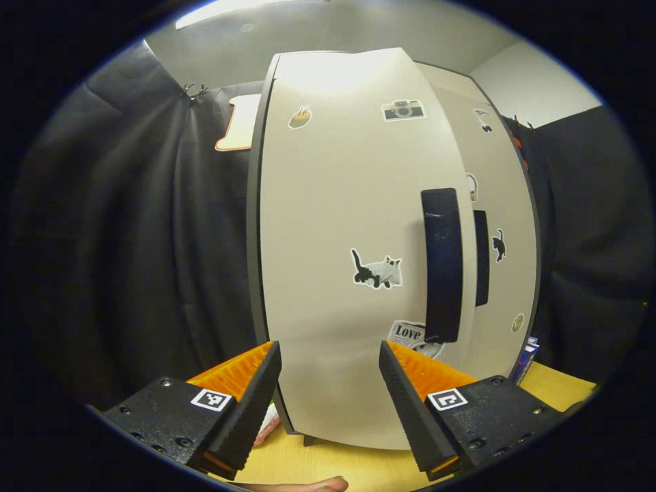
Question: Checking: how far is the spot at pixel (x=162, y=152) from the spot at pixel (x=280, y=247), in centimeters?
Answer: About 63.9 cm

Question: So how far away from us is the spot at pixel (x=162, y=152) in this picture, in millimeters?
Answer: About 494 mm

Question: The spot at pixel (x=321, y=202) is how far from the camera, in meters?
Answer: About 0.247 m

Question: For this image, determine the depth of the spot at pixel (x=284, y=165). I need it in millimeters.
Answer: About 265 mm

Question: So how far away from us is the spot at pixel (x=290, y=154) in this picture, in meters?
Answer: About 0.263 m

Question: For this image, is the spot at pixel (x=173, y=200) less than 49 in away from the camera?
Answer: Yes

